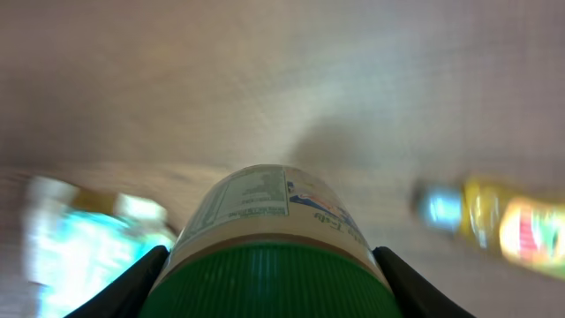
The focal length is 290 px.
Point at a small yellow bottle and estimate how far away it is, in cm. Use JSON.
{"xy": [510, 223], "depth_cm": 24.2}
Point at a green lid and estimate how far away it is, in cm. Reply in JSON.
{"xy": [266, 278], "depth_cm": 5.6}
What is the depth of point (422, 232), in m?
0.260
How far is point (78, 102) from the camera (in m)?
0.316
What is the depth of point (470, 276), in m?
0.255
